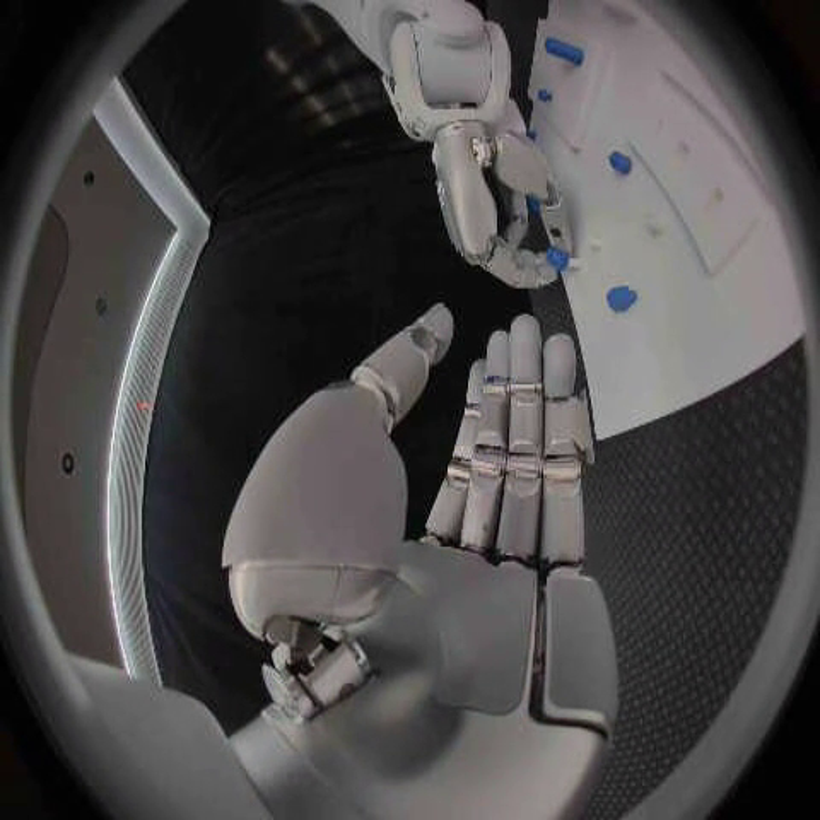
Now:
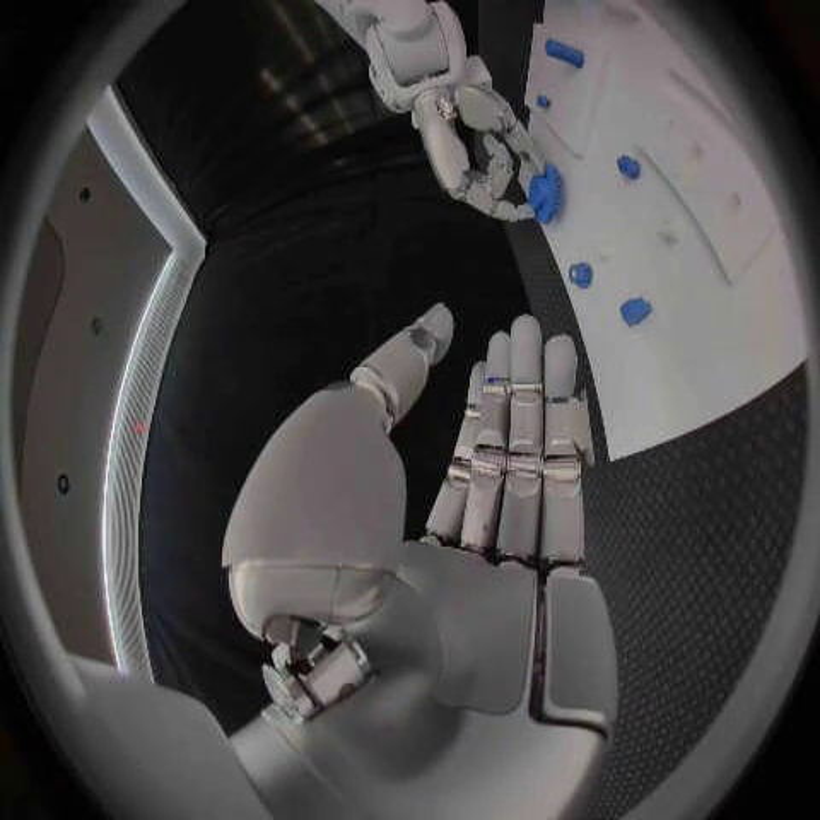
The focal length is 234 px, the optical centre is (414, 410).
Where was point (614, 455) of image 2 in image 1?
[600, 434]
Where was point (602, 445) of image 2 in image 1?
[588, 425]
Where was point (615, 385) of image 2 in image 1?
[602, 368]
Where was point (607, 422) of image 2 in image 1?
[593, 404]
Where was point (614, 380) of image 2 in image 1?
[600, 363]
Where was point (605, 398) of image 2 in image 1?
[592, 380]
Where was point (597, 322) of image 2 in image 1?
[586, 308]
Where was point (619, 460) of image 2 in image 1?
[604, 440]
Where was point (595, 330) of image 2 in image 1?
[585, 316]
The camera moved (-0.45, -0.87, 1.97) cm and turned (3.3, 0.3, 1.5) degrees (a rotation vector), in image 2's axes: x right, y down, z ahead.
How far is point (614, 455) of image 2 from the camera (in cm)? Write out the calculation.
Same point in image 1: (600, 434)
Lens distortion: too large to triangulate
Depth ≈ 18.3 cm
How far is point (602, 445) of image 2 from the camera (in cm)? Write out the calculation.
Same point in image 1: (588, 425)
Lens distortion: too large to triangulate
Depth ≈ 20.3 cm
